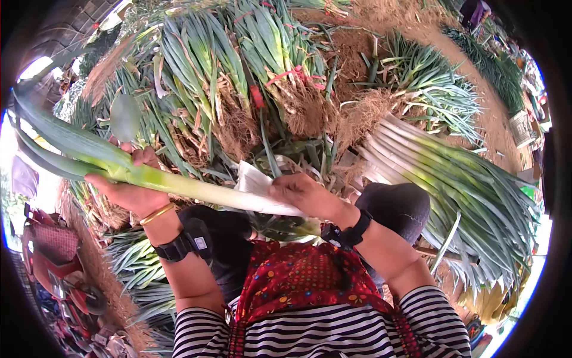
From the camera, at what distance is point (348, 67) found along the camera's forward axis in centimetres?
96.7

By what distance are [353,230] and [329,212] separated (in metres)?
0.055

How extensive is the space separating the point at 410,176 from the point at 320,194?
0.376m

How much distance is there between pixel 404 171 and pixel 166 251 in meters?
0.613

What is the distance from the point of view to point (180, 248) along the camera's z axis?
0.785ft

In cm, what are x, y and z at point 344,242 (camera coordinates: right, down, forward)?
(12.5, 12.9, 31.6)

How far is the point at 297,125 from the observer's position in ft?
2.404

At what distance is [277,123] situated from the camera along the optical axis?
765mm

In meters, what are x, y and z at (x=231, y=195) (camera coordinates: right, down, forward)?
(-0.068, 0.031, 0.261)

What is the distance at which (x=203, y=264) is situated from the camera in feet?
0.922

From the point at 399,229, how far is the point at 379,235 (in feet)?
0.432

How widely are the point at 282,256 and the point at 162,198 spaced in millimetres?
341

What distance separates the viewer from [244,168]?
1.050 ft

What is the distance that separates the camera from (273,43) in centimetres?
63.6

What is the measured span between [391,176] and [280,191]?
1.350 feet

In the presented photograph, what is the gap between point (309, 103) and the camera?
71.1 cm

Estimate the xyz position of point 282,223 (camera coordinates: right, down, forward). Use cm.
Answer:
(1.6, 20.1, 73.3)

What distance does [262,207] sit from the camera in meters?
0.283
